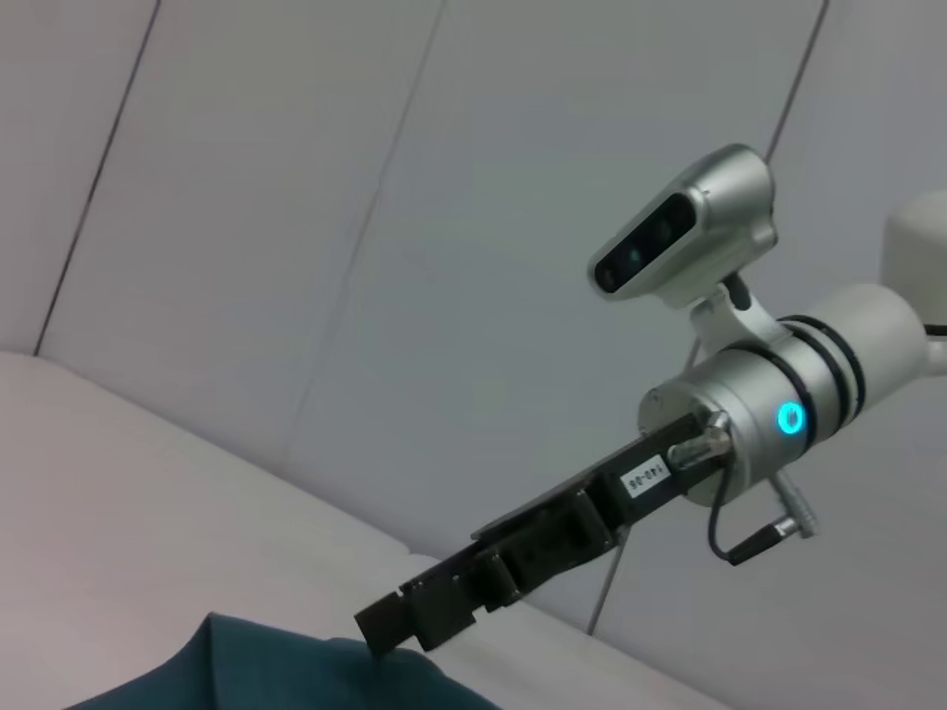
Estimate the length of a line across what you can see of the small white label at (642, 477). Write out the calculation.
Physical span: about 2.3 cm
Endpoints: (625, 488), (665, 464)
Span in pixels = sqrt((665 - 625)^2 + (488 - 464)^2) = 47 px
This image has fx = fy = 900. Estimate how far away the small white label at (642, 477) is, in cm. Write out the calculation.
Depth = focal length * physical span / span in pixels = 900 * 2.3 / 47 = 44.0 cm
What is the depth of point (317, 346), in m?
1.015
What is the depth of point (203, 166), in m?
1.102
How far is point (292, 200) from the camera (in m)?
1.050
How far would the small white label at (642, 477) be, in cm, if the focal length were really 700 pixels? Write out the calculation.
Depth = focal length * physical span / span in pixels = 700 * 2.3 / 47 = 34.3 cm
